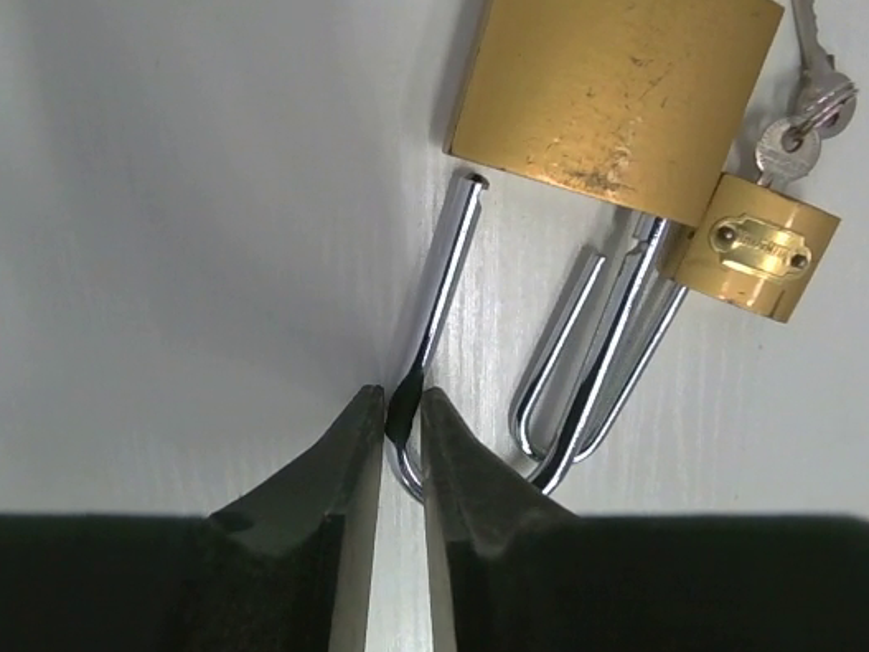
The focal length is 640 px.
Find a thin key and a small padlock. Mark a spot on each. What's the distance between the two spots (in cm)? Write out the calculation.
Thin key: pixel (785, 154), depth: about 13.7 cm
Small padlock: pixel (757, 248), depth: about 13.9 cm
Offset across the image: about 2.1 cm
Depth offset = 13.9 - 13.7 = 0.2 cm
Straight-line distance = sqrt(offset across the image^2 + depth offset^2) = sqrt(2.1^2 + 0.2^2) = 2.1 cm
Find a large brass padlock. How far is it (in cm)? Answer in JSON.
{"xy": [620, 53], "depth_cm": 11.8}
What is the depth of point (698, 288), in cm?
14.3
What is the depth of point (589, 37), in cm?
11.7
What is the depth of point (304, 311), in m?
0.141
